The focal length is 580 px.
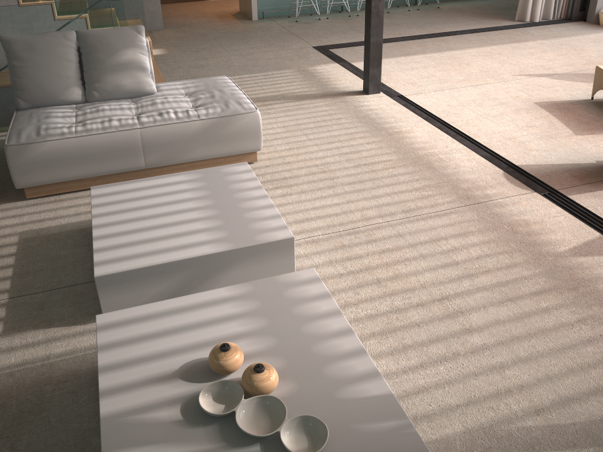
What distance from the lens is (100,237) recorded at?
2745 millimetres

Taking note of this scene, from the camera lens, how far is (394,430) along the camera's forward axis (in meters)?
1.78

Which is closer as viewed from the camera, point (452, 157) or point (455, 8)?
point (452, 157)

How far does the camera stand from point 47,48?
3.81m

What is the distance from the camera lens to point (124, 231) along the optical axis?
9.14 feet

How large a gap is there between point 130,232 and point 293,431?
1406mm

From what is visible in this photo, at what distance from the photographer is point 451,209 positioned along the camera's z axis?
341 cm

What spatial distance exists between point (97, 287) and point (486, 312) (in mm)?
1702

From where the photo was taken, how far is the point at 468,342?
2454 millimetres

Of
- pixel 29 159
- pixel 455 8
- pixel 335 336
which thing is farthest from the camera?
pixel 455 8

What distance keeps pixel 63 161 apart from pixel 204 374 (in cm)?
210

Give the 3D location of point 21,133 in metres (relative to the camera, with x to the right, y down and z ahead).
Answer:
(-1.71, -0.57, 3.48)

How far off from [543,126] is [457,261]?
216 cm

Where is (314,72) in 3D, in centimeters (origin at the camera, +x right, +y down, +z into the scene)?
(14, -159, 589)

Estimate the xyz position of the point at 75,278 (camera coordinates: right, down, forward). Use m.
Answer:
(-1.13, 0.26, 2.89)

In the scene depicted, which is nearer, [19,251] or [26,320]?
[26,320]

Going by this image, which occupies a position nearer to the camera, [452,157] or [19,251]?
[19,251]

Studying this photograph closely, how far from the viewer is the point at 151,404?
6.17 feet

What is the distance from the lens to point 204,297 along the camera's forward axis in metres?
2.34

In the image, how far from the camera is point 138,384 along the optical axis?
1.95 metres

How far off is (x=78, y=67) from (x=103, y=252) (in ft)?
6.30

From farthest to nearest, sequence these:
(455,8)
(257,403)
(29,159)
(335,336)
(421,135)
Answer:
1. (455,8)
2. (421,135)
3. (29,159)
4. (335,336)
5. (257,403)

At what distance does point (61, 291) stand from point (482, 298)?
1986 millimetres
